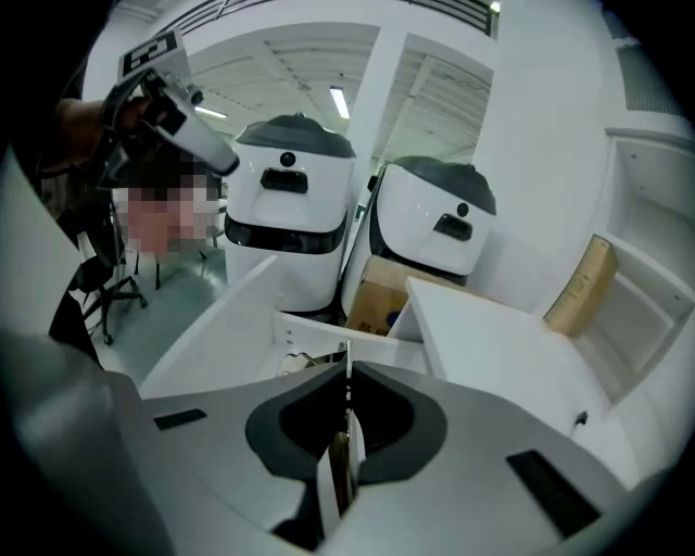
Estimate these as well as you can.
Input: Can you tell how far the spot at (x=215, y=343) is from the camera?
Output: 137 mm
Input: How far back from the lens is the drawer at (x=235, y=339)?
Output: 172 mm
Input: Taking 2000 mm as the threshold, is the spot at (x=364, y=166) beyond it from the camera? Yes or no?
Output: No
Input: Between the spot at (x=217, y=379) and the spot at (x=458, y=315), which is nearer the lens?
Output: The spot at (x=217, y=379)
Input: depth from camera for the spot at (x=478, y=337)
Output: 170 mm
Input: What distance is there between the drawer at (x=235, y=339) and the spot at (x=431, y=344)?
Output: 225 mm
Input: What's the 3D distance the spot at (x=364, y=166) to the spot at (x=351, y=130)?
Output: 298 mm
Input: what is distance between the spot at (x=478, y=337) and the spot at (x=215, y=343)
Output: 304 mm
